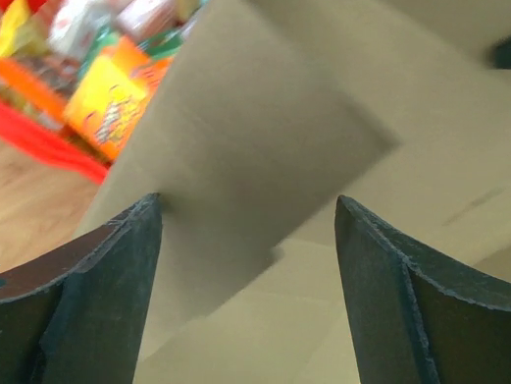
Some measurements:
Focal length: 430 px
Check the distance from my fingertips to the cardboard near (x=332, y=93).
47 millimetres

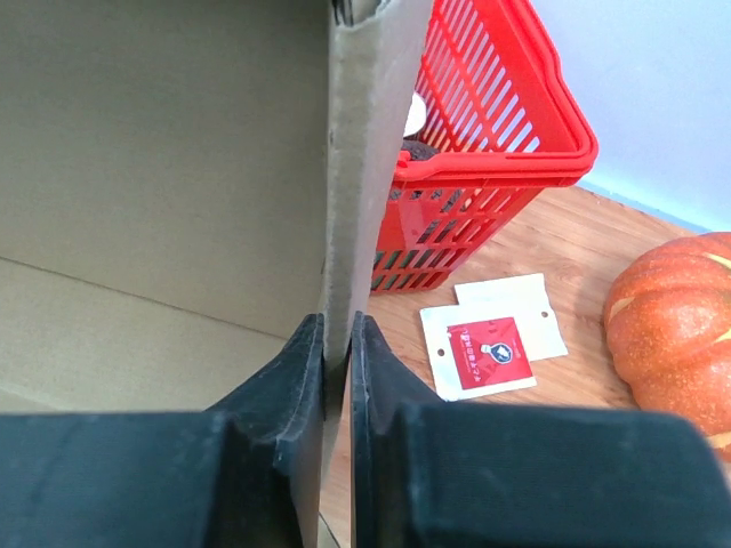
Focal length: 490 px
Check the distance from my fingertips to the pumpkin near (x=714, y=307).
422 millimetres

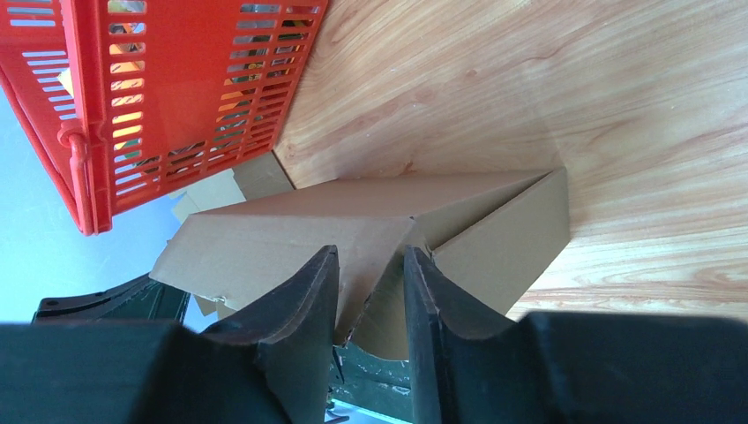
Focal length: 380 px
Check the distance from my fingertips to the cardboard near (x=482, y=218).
85 millimetres

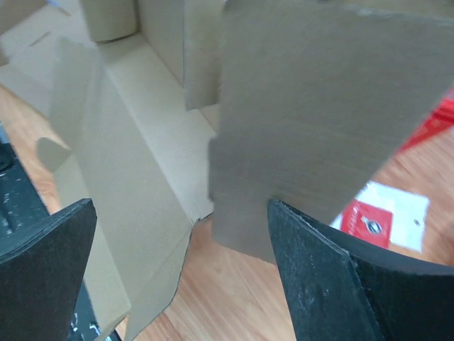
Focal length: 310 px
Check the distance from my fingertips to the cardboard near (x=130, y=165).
189 millimetres

